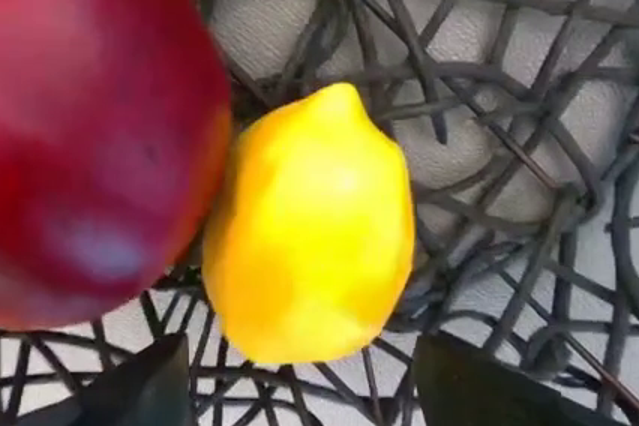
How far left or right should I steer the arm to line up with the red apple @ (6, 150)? left by 4.8 centimetres
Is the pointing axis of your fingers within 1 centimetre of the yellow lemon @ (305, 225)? no
